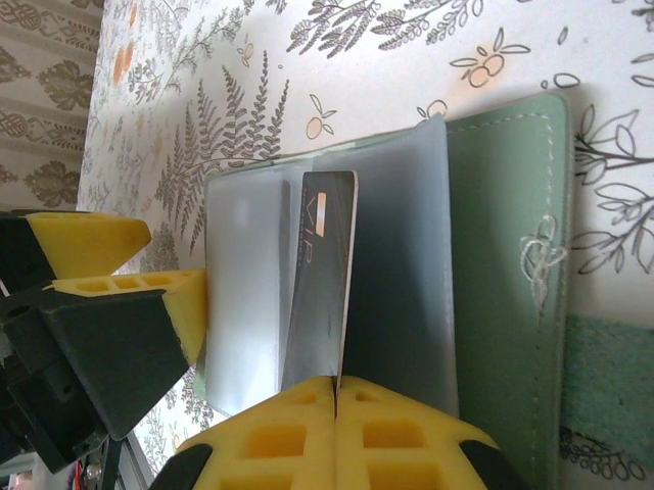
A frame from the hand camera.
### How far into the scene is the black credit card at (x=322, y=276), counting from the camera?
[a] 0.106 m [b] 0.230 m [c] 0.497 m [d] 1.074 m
a

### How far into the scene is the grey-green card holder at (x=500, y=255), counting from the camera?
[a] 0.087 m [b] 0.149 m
a

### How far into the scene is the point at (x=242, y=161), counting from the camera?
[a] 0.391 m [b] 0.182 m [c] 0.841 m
b

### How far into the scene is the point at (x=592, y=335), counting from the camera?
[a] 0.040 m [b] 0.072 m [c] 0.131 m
b

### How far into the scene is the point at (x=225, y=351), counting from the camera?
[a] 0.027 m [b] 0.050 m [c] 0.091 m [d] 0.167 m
d

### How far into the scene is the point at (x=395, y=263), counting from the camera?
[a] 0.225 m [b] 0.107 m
b

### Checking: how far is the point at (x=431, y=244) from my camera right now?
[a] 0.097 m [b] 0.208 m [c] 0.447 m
a

